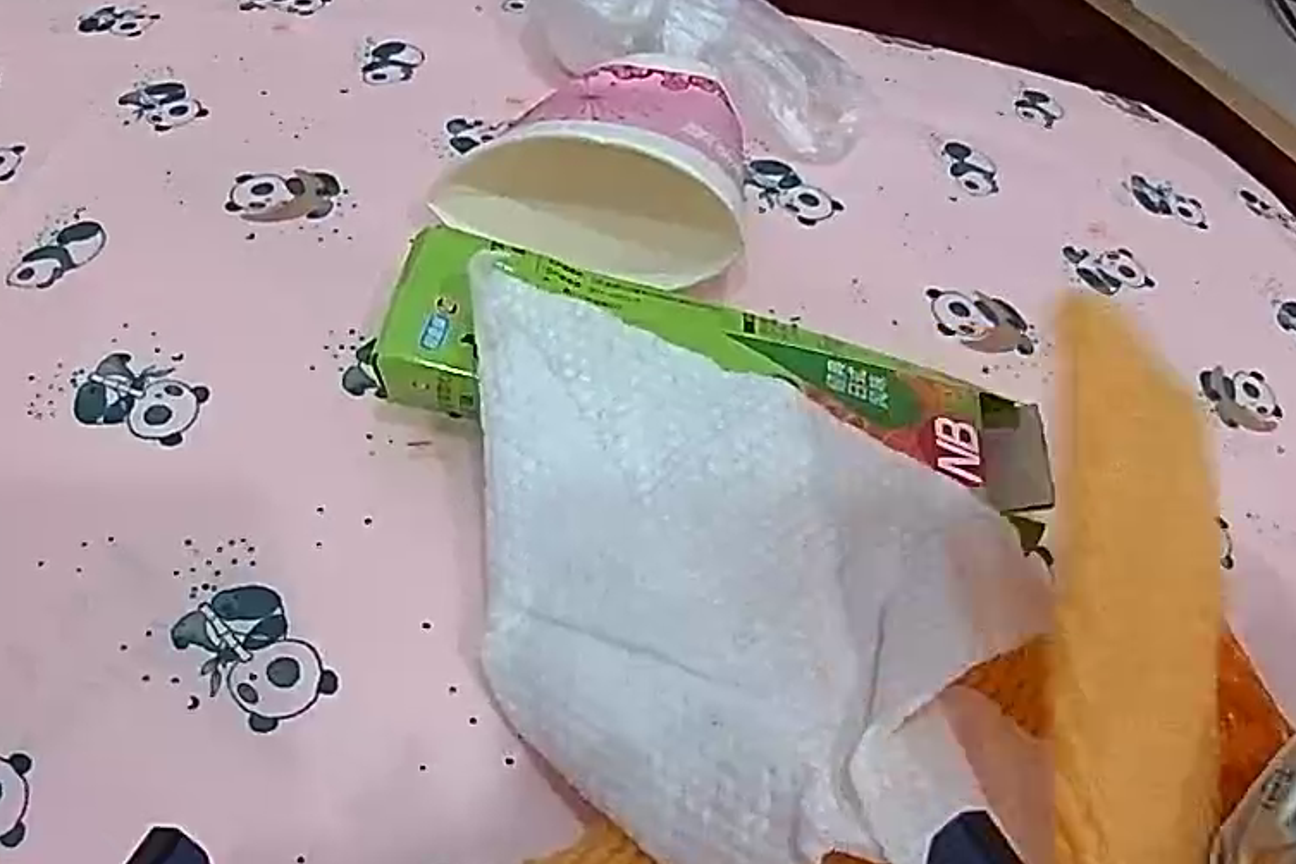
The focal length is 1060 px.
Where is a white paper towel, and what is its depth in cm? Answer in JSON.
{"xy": [727, 598], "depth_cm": 20.5}
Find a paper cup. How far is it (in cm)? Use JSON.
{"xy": [622, 179], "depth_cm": 26.6}
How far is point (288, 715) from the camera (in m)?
0.205
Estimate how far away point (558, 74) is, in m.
0.365
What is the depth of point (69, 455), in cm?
23.8
